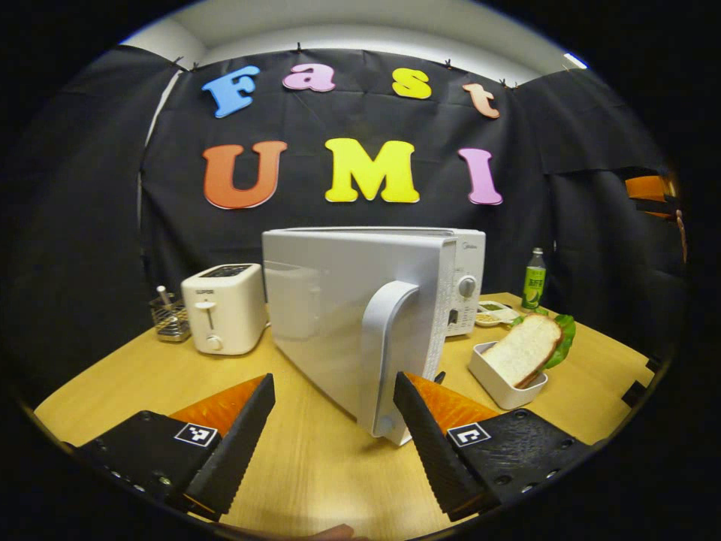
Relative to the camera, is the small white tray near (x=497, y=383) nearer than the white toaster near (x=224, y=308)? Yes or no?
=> yes
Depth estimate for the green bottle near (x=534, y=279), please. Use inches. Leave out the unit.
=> 21.2
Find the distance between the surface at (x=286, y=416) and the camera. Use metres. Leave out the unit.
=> 0.226
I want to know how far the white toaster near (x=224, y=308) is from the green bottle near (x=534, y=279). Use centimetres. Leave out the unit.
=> 73.1
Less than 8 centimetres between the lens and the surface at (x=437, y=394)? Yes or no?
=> no
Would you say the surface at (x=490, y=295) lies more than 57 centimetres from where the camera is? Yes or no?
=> yes
